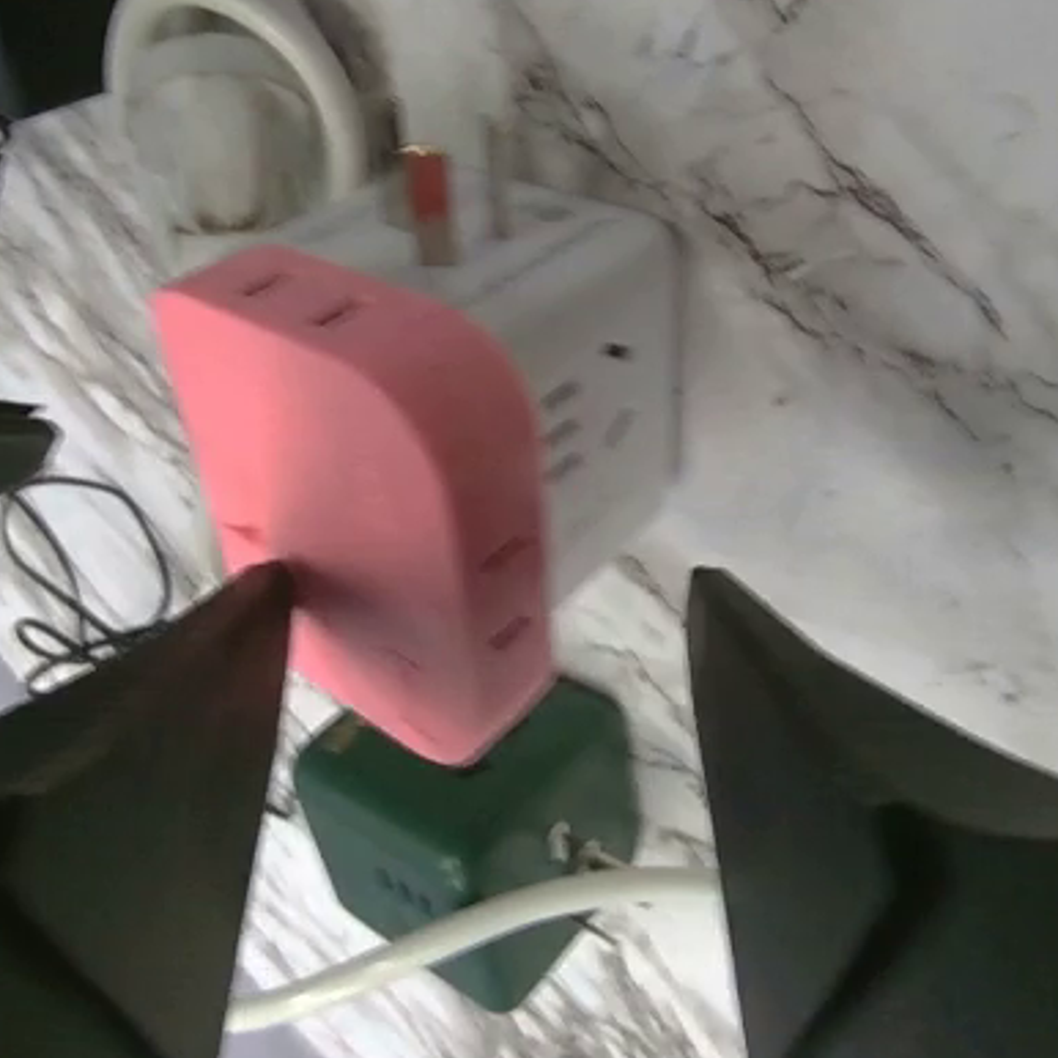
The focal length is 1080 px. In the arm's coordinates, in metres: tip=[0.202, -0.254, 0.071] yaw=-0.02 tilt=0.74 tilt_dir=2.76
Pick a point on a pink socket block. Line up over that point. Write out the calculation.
Pink socket block: at (354, 415)
Going straight down, the gripper lands at: (489, 590)
Error right in the image: about -0.005 m
Error up in the image: about 0.035 m
Image right, in the arm's axes = (cos(yaw), sin(yaw)) = (cos(-0.02), sin(-0.02)) = (1.000, -0.020)
Image up, in the arm's axes = (-sin(yaw), cos(yaw)) = (0.020, 1.000)
Move = error right * image right + error up * image up = -0.005 * (1.000, -0.020) + 0.035 * (0.020, 1.000) = (-0.004, 0.035) m
New position = tip + move = (0.202, -0.254) + (-0.004, 0.035) = (0.198, -0.219) m
Distance to move = sqrt((-0.004)^2 + 0.035^2) = 0.035 m
Lined up to begin with (within 0.02 m)? 0.035 >= 0.02, so no
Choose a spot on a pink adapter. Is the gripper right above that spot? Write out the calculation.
Pink adapter: at (428, 426)
Going straight down, the gripper lands at: (489, 590)
Error right in the image: about 0.005 m, ignoring height (the point only appears left of the landing spot because of the viewpoint)
Error up in the image: about 0.037 m
Image right, in the arm's axes = (cos(yaw), sin(yaw)) = (cos(-0.02), sin(-0.02)) = (1.000, -0.020)
Image up, in the arm's axes = (-sin(yaw), cos(yaw)) = (0.020, 1.000)
Move = error right * image right + error up * image up = 0.005 * (1.000, -0.020) + 0.037 * (0.020, 1.000) = (0.006, 0.037) m
New position = tip + move = (0.202, -0.254) + (0.006, 0.037) = (0.208, -0.217) m
Distance to move = sqrt(0.006^2 + 0.037^2) = 0.037 m
Lined up (within 0.02 m)? 0.037 >= 0.02, so no
